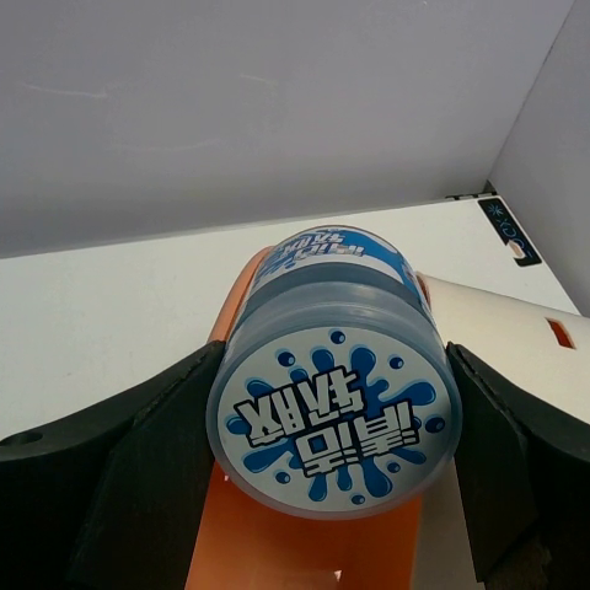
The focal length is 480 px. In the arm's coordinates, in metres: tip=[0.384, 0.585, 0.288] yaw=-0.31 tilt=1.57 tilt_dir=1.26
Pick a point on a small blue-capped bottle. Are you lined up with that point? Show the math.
Small blue-capped bottle: pixel (334, 408)
Going straight down, the gripper lands at: (337, 355)
Error right in the image ≈ -0.003 m
Error up in the image ≈ -0.028 m
Image right, in the arm's axes = (cos(yaw), sin(yaw)) = (cos(-0.31), sin(-0.31)) = (0.952, -0.305)
Image up, in the arm's axes = (-sin(yaw), cos(yaw)) = (0.305, 0.952)
Move = error right × image right + error up × image up = -0.003 × (0.952, -0.305) + (-0.028) × (0.305, 0.952) = (-0.011, -0.026) m
Goal = tip + move = (0.384, 0.585) + (-0.011, -0.026) = (0.373, 0.559) m
Distance to move = √((-0.011)² + (-0.026)²) = 0.028 m
Lined up (within 0.02 m)? 0.028 ≥ 0.02, so no
